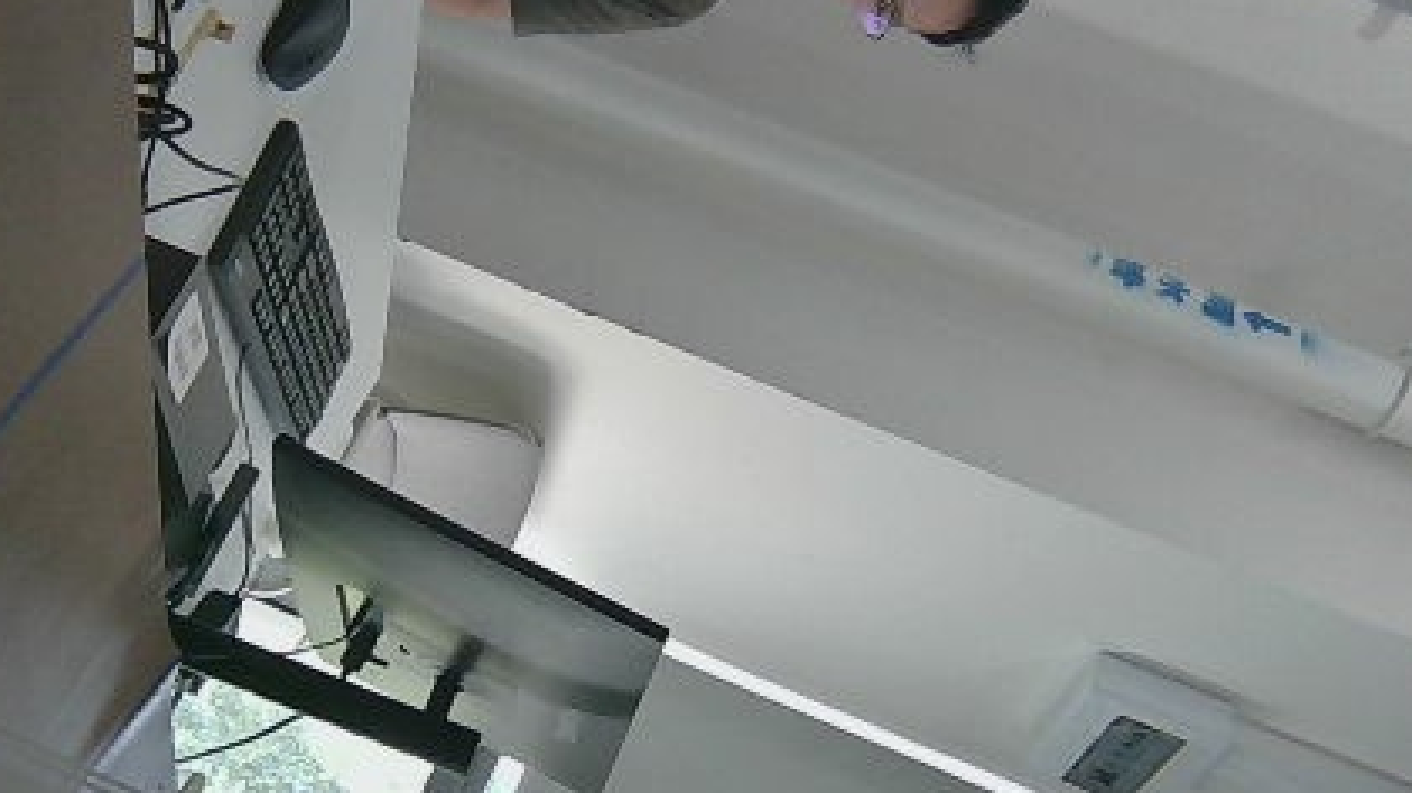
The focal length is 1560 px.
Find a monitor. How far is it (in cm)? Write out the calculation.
Position in the image: (465, 646)
Edge pixels: (293, 579), (622, 741)
Size in the image = √((622 - 293)² + (741 - 579)²) = 367 px
Actual size ≈ 31.0 cm
Depth = focal length · actual size / size in the image = 1560 · 31.0 / 367 = 131.8 cm
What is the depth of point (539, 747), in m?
1.428
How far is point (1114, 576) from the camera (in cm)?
248.5
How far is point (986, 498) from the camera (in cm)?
246.0
